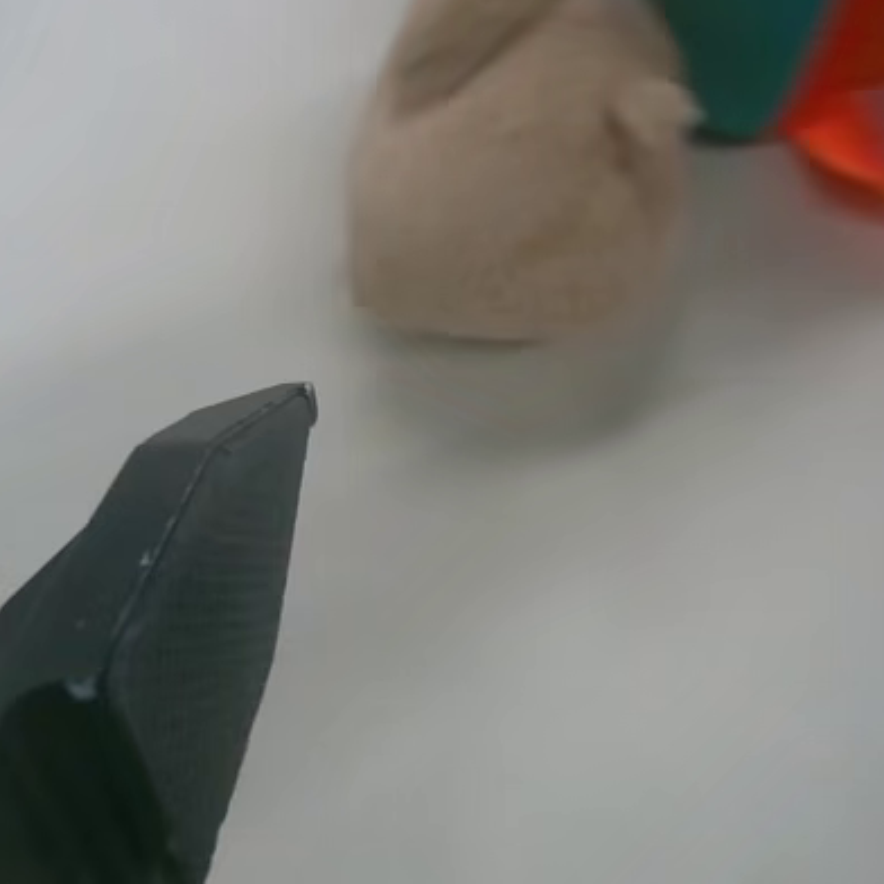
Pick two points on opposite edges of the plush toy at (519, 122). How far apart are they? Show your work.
Real size ≈ 6.8 cm
Opposite edges: (370, 106), (682, 140)
Size in pixels = √((682 - 370)² + (140 - 106)²) = 314 px
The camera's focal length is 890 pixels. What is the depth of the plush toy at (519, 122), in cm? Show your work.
Distance = focal length · real size / size in pixels = 890 · 6.8 / 314 = 19.3 cm
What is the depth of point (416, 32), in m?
0.187
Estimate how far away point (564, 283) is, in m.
0.188
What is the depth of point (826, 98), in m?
0.223
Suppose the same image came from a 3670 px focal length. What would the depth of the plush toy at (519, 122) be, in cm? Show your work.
Distance = focal length · real size / size in pixels = 3670 · 6.8 / 314 = 79.5 cm
